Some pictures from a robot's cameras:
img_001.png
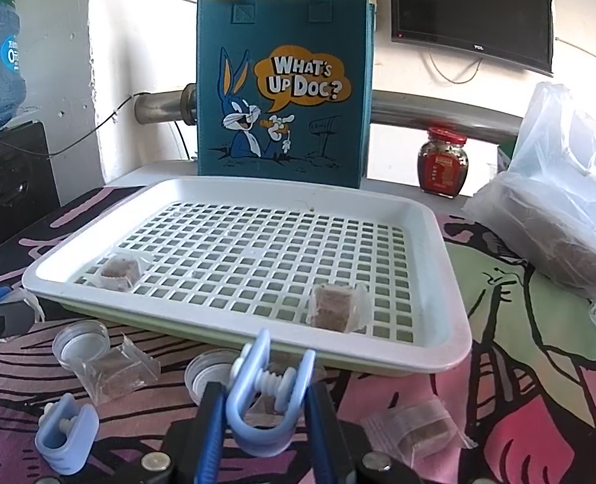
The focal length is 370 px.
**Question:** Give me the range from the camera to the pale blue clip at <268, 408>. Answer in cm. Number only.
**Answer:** 11.2

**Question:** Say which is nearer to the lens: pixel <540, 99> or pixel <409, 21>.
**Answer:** pixel <540, 99>

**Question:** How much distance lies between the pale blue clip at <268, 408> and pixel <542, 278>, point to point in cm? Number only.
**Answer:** 33.6

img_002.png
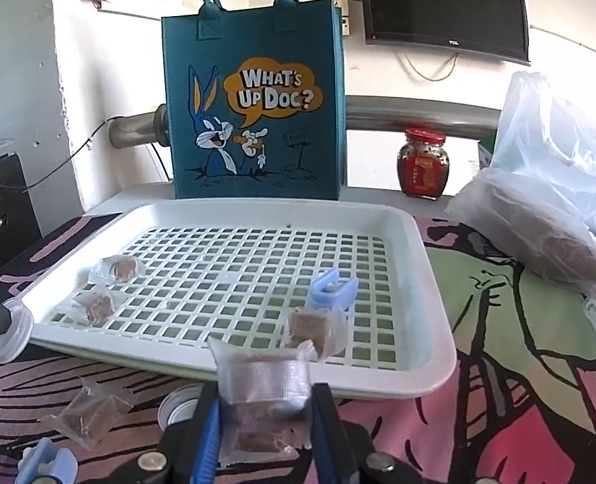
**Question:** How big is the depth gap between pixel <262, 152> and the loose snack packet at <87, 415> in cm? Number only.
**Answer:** 36.4

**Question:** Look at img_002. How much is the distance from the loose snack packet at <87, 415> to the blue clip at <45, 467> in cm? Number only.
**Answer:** 3.9

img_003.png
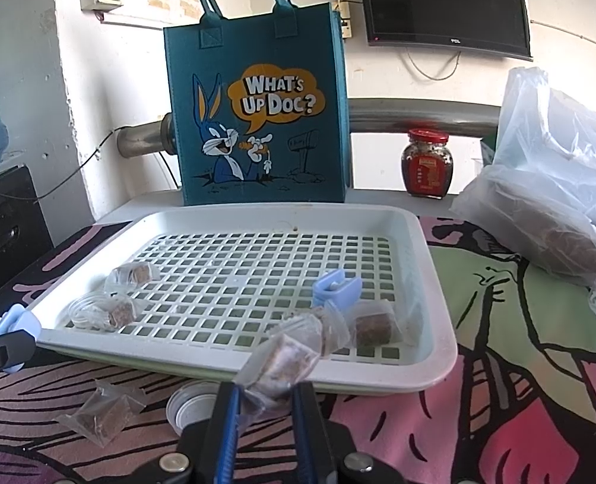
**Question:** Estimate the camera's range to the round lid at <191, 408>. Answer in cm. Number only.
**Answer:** 18.6

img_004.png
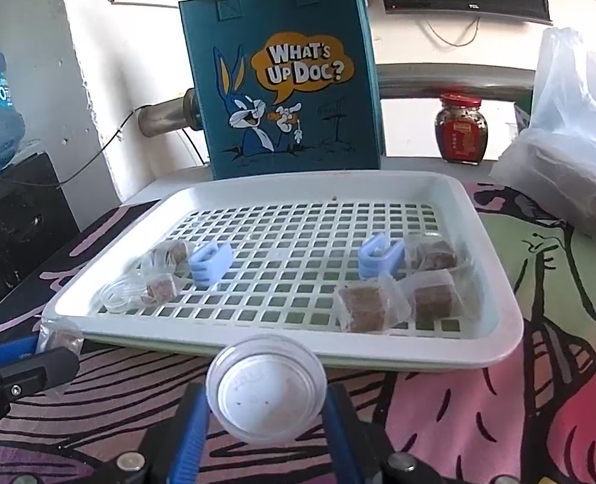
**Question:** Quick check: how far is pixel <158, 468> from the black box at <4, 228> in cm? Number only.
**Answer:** 52.1

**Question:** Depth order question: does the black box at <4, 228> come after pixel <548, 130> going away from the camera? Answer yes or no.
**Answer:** Yes

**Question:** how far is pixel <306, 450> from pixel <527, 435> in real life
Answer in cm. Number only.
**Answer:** 11.1

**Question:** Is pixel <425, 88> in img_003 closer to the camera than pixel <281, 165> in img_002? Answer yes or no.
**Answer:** No

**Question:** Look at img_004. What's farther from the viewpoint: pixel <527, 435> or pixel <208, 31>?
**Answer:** pixel <208, 31>

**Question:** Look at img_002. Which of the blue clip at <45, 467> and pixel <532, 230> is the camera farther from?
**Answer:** pixel <532, 230>

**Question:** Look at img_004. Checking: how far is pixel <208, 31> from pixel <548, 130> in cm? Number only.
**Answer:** 46.1

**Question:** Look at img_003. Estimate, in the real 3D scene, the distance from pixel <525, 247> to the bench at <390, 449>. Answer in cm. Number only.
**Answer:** 27.3

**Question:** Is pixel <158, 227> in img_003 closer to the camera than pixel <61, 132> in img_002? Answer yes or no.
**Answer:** Yes

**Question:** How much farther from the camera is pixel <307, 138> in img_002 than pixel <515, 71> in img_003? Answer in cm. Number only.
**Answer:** 19.5

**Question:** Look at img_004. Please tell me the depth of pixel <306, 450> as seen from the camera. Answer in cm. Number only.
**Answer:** 14.9

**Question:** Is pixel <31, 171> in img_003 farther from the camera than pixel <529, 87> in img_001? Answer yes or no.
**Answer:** No

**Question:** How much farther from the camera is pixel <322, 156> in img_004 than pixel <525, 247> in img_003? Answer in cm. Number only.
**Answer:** 18.0

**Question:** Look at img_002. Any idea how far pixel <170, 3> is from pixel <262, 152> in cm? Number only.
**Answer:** 61.4

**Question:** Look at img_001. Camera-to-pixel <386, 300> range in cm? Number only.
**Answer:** 25.5

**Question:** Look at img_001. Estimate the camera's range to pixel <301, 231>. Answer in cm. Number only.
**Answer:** 35.0

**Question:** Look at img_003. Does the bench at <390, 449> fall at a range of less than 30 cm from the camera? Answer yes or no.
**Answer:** Yes

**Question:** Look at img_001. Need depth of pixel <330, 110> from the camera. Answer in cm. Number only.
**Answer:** 49.4

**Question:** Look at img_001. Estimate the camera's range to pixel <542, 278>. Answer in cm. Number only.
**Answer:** 31.7

